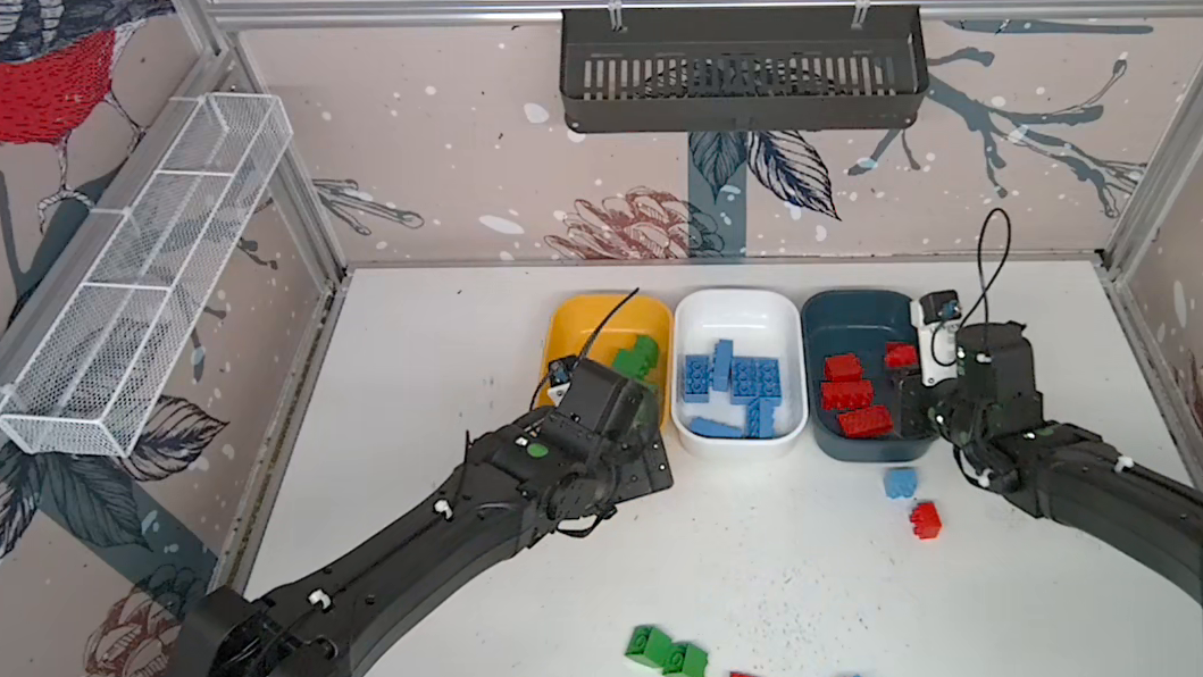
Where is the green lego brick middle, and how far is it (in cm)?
(648, 645), 85.0 cm
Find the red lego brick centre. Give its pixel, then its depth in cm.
(867, 423), 102.8 cm
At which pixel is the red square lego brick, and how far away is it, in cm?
(838, 368), 107.6 cm
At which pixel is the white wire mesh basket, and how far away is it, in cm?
(80, 391), 70.8 cm
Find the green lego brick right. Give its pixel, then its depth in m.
(686, 661), 0.837 m
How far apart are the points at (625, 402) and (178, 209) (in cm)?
54.6
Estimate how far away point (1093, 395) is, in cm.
107.2
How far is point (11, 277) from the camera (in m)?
0.707
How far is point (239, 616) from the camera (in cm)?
44.1
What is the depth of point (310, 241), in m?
1.207
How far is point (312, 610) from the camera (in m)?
0.457
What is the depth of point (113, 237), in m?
0.762
